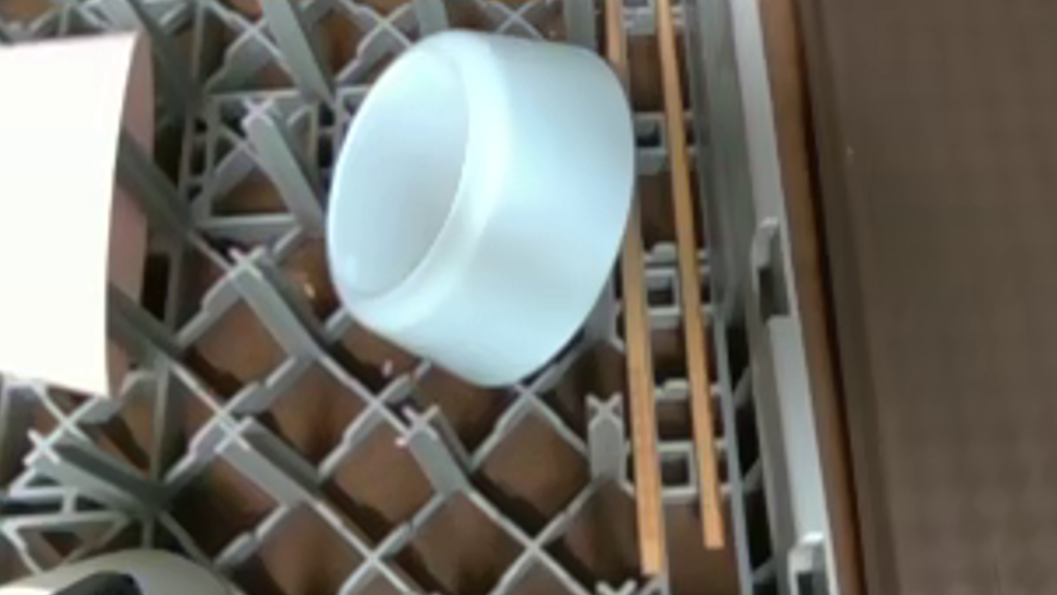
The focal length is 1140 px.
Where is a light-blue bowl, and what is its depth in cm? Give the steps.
Pixel: (484, 204)
Opposite edges: (438, 364), (519, 38)
Size in the image = sqrt((519 - 438)^2 + (364 - 38)^2) = 336 px
True size: about 10.3 cm
Distance = focal length * true size / size in the image = 1140 * 10.3 / 336 = 34.9 cm
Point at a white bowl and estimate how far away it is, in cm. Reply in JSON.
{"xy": [43, 208], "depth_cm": 31.4}
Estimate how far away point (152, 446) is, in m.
0.399
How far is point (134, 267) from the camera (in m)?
0.411
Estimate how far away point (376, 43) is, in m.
0.465
